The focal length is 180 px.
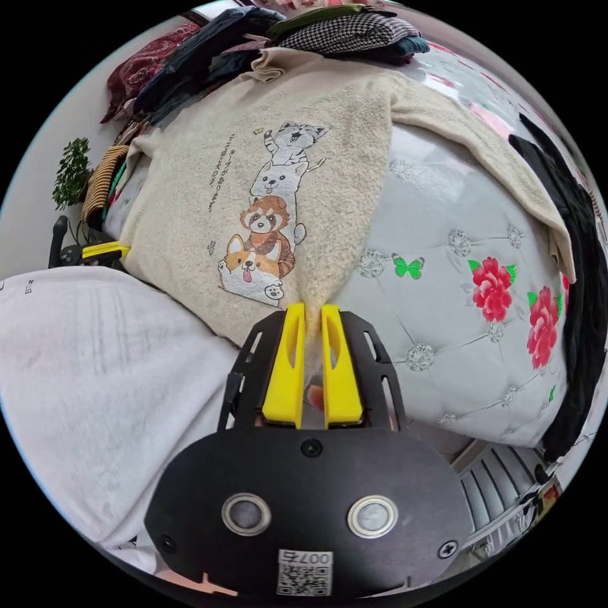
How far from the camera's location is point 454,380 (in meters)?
0.163

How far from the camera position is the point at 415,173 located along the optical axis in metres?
0.162

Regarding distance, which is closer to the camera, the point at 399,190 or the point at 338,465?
the point at 338,465

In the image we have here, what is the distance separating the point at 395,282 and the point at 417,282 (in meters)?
0.026

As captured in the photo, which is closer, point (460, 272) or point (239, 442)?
point (239, 442)

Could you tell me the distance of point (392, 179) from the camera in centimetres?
17.1

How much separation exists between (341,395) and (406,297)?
157mm

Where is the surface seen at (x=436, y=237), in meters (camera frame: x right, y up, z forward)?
(0.154, 0.085, 0.165)

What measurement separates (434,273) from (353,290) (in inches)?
3.90

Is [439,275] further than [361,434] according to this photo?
Yes

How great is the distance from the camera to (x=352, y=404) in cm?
6.2

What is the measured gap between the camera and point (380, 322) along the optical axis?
0.184 m

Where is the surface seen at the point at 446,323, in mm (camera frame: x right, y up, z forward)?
(164, -16, 166)

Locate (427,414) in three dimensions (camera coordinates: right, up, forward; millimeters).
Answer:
(162, -138, 177)

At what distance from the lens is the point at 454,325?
6.45 inches

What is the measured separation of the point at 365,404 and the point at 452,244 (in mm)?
215

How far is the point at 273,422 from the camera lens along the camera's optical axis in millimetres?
59

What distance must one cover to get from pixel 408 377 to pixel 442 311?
85 mm

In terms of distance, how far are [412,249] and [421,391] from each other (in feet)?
0.548

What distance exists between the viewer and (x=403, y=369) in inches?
7.07

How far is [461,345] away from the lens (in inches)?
6.34
